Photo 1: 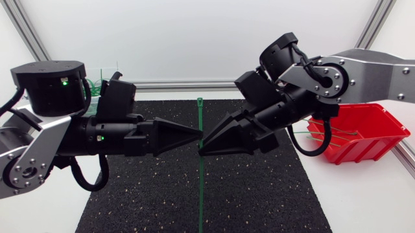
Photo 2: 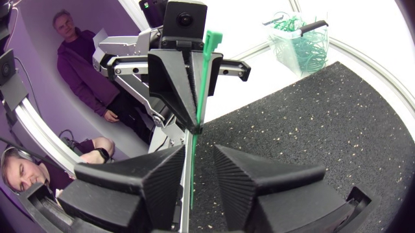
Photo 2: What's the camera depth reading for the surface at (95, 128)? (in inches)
42.4 inches.
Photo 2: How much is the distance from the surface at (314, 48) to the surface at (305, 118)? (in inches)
9.0 inches.
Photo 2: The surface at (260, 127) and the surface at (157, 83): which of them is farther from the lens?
The surface at (260, 127).
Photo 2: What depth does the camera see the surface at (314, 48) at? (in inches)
12.6 inches.
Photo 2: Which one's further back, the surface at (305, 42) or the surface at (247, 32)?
The surface at (247, 32).
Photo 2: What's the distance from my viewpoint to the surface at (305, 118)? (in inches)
11.6 inches.
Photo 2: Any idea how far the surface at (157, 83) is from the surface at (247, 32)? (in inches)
27.4 inches.
